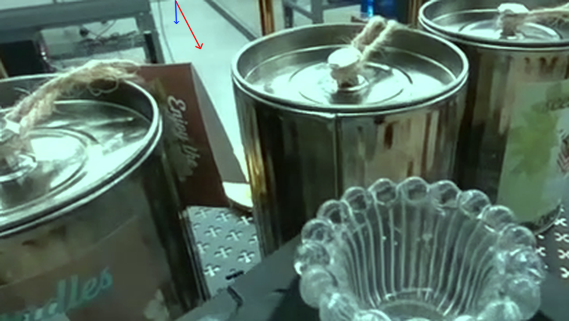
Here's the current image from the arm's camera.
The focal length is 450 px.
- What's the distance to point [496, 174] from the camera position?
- ~171 mm.
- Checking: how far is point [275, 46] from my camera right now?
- ~165 mm.
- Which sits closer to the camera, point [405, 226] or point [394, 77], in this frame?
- Point [405, 226].
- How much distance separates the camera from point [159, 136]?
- ~113 mm.
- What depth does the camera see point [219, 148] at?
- ~152 mm.
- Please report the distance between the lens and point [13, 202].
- ~104 mm.
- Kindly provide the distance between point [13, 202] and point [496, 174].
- ~159 mm.
